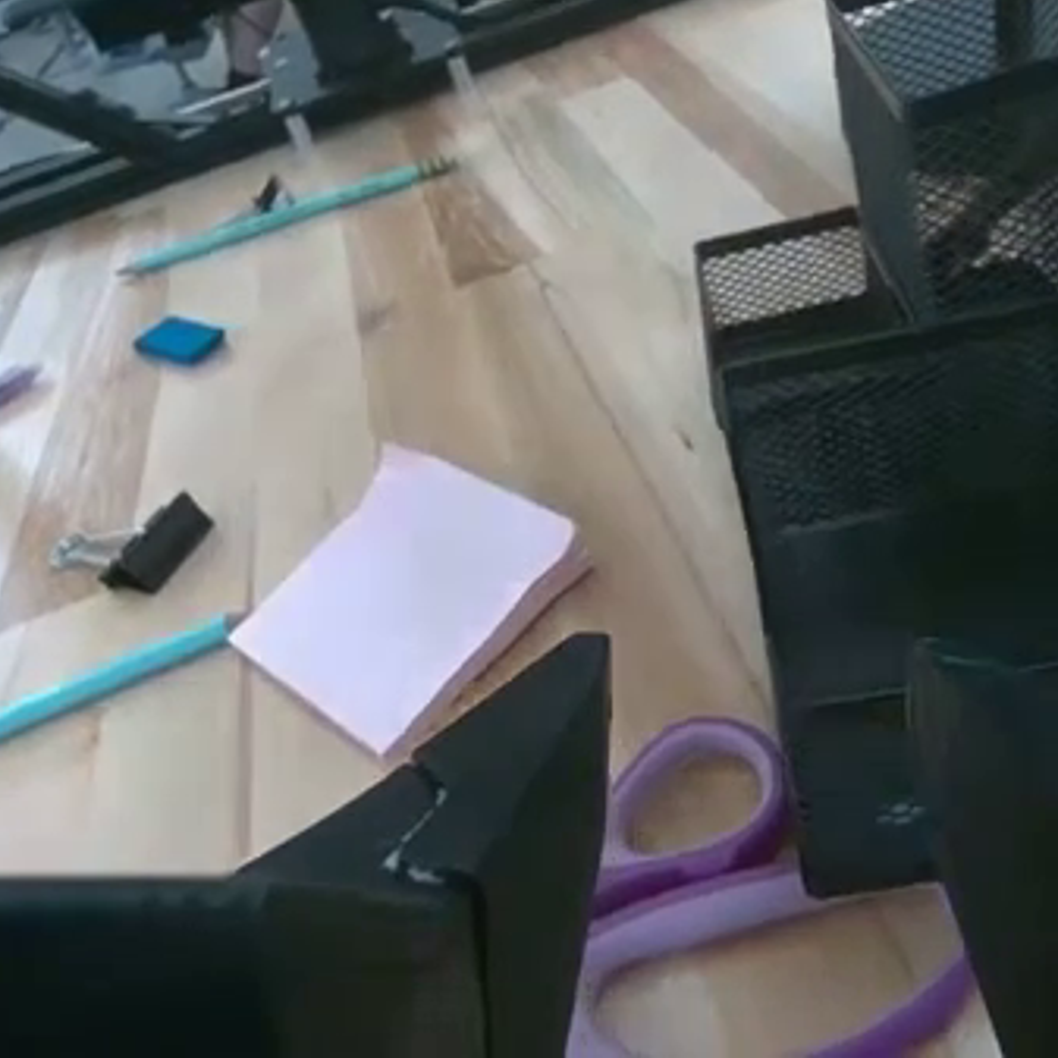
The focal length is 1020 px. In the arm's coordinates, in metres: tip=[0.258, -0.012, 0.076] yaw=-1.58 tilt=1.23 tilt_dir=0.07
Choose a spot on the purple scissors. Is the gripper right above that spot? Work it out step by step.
Purple scissors: pixel (679, 899)
Going straight down, the gripper lands at: (852, 1041)
Gap right in the picture: about -0.028 m
Gap up in the picture: about 0.025 m
Picture right, in the arm's axes = (cos(yaw), sin(yaw)) = (cos(-1.58), sin(-1.58)) = (-0.009, -1.000)
Picture up, in the arm's axes = (-sin(yaw), cos(yaw)) = (1.000, -0.009)
Move = gap right * picture right + gap up * picture up = -0.028 * (-0.009, -1.000) + 0.025 * (1.000, -0.009) = (0.025, 0.028) m
New position = tip + move = (0.258, -0.012) + (0.025, 0.028) = (0.283, 0.016) m
Distance to move = sqrt(0.025^2 + 0.028^2) = 0.038 m
Lined up (within 0.02 m)? 0.038 >= 0.02, so no
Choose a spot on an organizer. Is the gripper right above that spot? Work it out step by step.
Organizer: pixel (1056, 491)
Going straight down, the gripper lands at: (852, 1041)
Gap right in the picture: about 0.067 m
Gap up in the picture: about 0.119 m
Picture right, in the arm's axes = (cos(yaw), sin(yaw)) = (cos(-1.58), sin(-1.58)) = (-0.009, -1.000)
Picture up, in the arm's axes = (-sin(yaw), cos(yaw)) = (1.000, -0.009)
Move = gap right * picture right + gap up * picture up = 0.067 * (-0.009, -1.000) + 0.119 * (1.000, -0.009) = (0.118, -0.068) m
New position = tip + move = (0.258, -0.012) + (0.118, -0.068) = (0.376, -0.080) m
Distance to move = sqrt(0.118^2 + (-0.068)^2) = 0.136 m
Lined up (within 0.02 m)? 0.136 >= 0.02, so no
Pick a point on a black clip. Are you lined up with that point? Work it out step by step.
Black clip: pixel (136, 557)
Going straight down, the gripper lands at: (852, 1041)
Gap right in the picture: about -0.202 m
Gap up in the picture: about 0.158 m
Picture right, in the arm's axes = (cos(yaw), sin(yaw)) = (cos(-1.58), sin(-1.58)) = (-0.009, -1.000)
Picture up, in the arm's axes = (-sin(yaw), cos(yaw)) = (1.000, -0.009)
Move = gap right * picture right + gap up * picture up = -0.202 * (-0.009, -1.000) + 0.158 * (1.000, -0.009) = (0.160, 0.201) m
New position = tip + move = (0.258, -0.012) + (0.160, 0.201) = (0.418, 0.189) m
Distance to move = sqrt(0.160^2 + 0.201^2) = 0.257 m
Lined up (within 0.02 m)? 0.257 >= 0.02, so no
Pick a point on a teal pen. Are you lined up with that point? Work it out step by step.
Teal pen: pixel (199, 638)
Going straight down, the gripper lands at: (852, 1041)
Gap right in the picture: about -0.170 m
Gap up in the picture: about 0.123 m
Picture right, in the arm's axes = (cos(yaw), sin(yaw)) = (cos(-1.58), sin(-1.58)) = (-0.009, -1.000)
Picture up, in the arm's axes = (-sin(yaw), cos(yaw)) = (1.000, -0.009)
Move = gap right * picture right + gap up * picture up = -0.170 * (-0.009, -1.000) + 0.123 * (1.000, -0.009) = (0.125, 0.169) m
New position = tip + move = (0.258, -0.012) + (0.125, 0.169) = (0.383, 0.157) m
Distance to move = sqrt(0.125^2 + 0.169^2) = 0.210 m
Lined up (within 0.02 m)? 0.210 >= 0.02, so no
